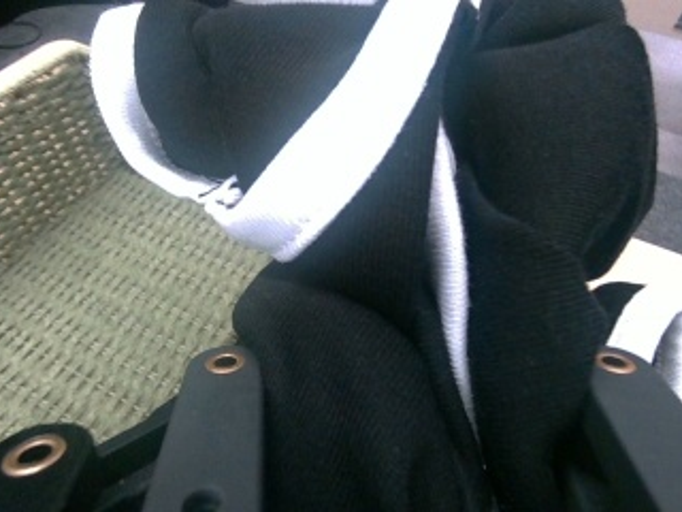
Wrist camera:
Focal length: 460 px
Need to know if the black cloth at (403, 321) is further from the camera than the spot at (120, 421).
No.
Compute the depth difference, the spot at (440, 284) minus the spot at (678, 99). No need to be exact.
That's about -1.44 m.
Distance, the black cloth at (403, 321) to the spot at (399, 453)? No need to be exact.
It's about 0.02 m.
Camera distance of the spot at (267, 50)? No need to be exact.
Around 0.07 m.
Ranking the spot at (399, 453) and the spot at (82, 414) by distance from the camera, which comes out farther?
Looks like the spot at (82, 414).
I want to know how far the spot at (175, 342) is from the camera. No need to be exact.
That's 0.35 m.
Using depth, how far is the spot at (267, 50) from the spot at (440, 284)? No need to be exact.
Straight line: 0.04 m.
